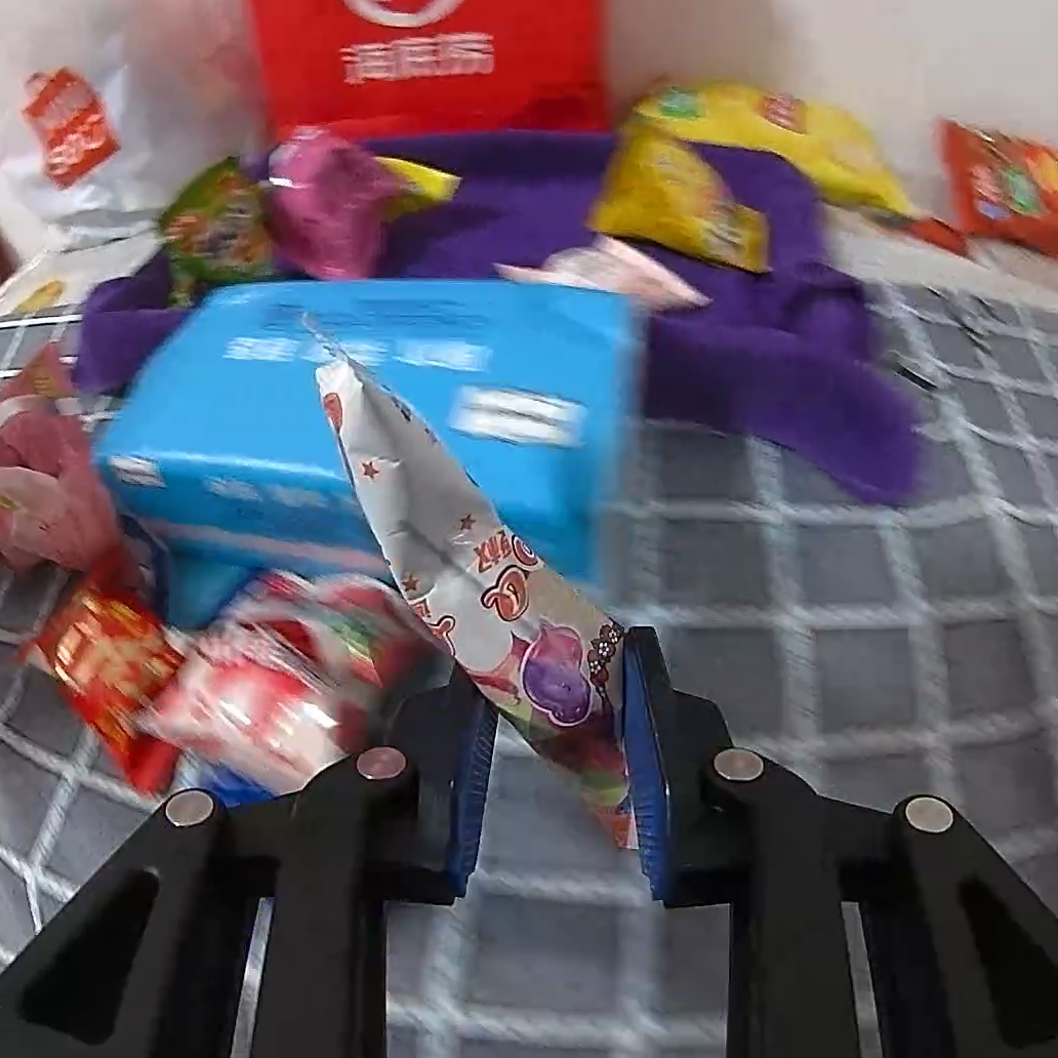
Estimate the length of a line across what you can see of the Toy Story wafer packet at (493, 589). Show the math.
Actual size: about 2.2 cm
Endpoints: (439, 639), (534, 553)
Size in the image = sqrt((534 - 439)^2 + (639 - 553)^2) = 128 px
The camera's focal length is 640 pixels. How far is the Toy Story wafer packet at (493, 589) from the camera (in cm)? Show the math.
Depth = focal length * actual size / size in the image = 640 * 2.2 / 128 = 11.0 cm
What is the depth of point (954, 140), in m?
0.361
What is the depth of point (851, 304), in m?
0.215
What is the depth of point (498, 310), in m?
0.174
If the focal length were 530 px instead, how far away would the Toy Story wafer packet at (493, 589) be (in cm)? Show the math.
Depth = focal length * actual size / size in the image = 530 * 2.2 / 128 = 9.1 cm
